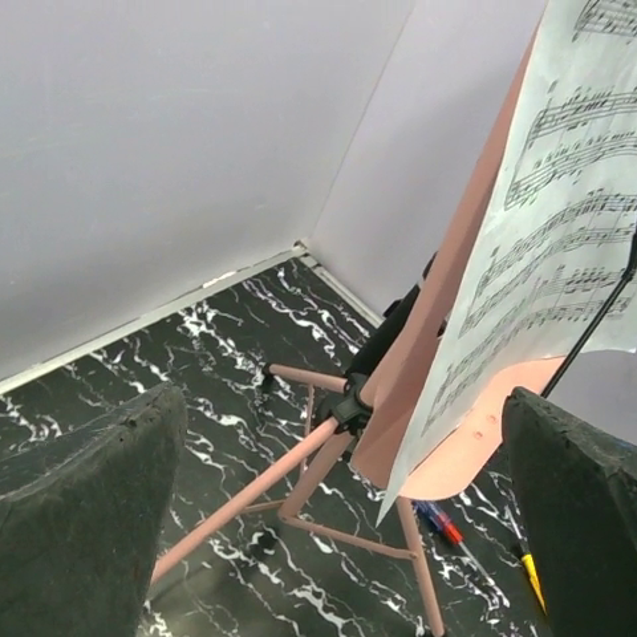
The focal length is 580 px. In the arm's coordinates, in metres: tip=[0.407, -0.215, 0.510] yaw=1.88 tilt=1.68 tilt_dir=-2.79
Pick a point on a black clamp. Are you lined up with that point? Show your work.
Black clamp: at (351, 412)
Going straight down, the gripper lands: below the picture
Offset right in the picture: about 0.105 m
Offset up in the picture: about 0.193 m
Picture right, in the arm's axes = (cos(yaw), sin(yaw)) = (cos(1.88), sin(1.88)) = (-0.304, 0.953)
Picture up, in the arm's axes = (-sin(yaw), cos(yaw)) = (-0.953, -0.304)
Move = offset right * picture right + offset up * picture up = 0.105 * (-0.304, 0.953) + 0.193 * (-0.953, -0.304) = (-0.216, 0.041) m
Goal = tip + move = (0.407, -0.215) + (-0.216, 0.041) = (0.191, -0.174) m
Length of the move = sqrt((-0.216)^2 + 0.041^2) = 0.220 m
Lined up (within 0.02 m)? 0.220 >= 0.02, so no
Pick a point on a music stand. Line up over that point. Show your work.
Music stand: at (461, 450)
Going straight down, the gripper lands: below the picture
Offset right in the picture: about 0.073 m
Offset up in the picture: about 0.033 m
Picture right, in the arm's axes = (cos(yaw), sin(yaw)) = (cos(1.88), sin(1.88)) = (-0.304, 0.953)
Picture up, in the arm's axes = (-sin(yaw), cos(yaw)) = (-0.953, -0.304)
Move = offset right * picture right + offset up * picture up = 0.073 * (-0.304, 0.953) + 0.033 * (-0.953, -0.304) = (-0.054, 0.060) m
Goal = tip + move = (0.407, -0.215) + (-0.054, 0.060) = (0.353, -0.155) m
Length of the move = sqrt((-0.054)^2 + 0.060^2) = 0.081 m
Lined up already (within 0.02 m)? 0.081 >= 0.02, so no
